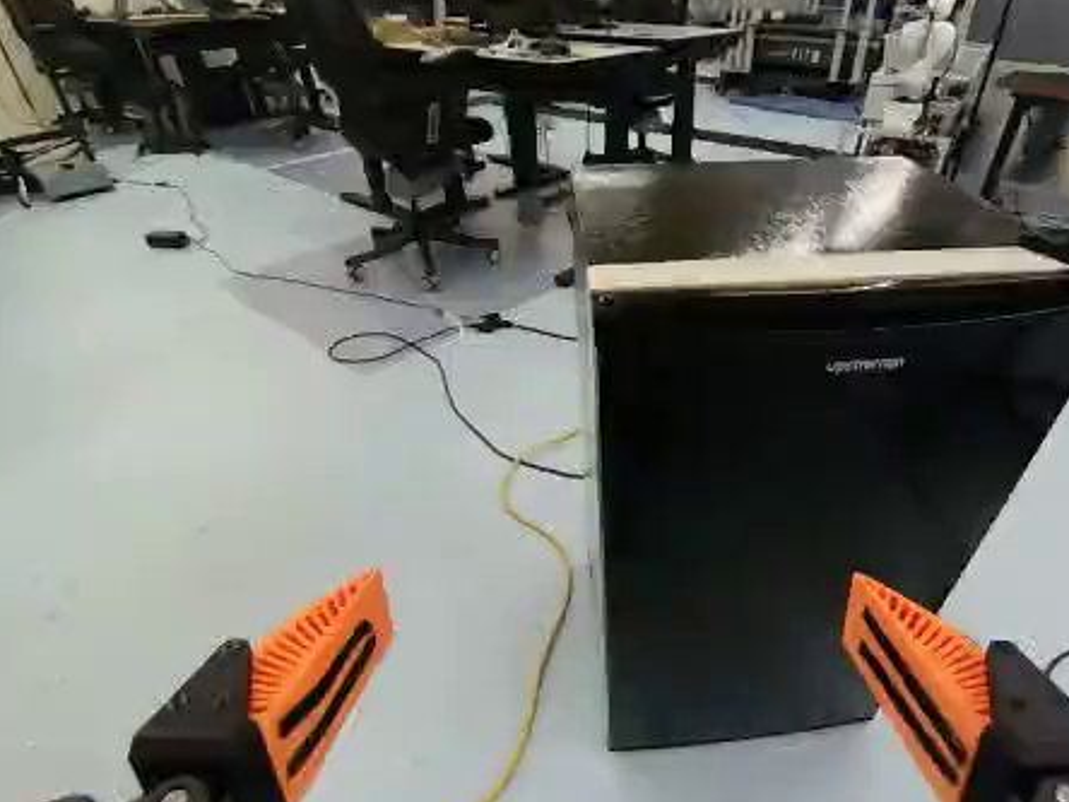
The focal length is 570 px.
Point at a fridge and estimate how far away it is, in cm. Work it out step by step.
Pixel: (836, 519)
Edge pixels: (592, 461), (1046, 433)
Span in the image = sqrt((1046 - 592)**2 + (461 - 433)**2) = 455 px
True span ~ 46.1 cm
Depth = focal length * true span / span in the image = 570 * 46.1 / 455 = 57.8 cm
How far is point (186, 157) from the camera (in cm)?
402.5
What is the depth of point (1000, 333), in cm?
49.3
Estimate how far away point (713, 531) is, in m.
0.617
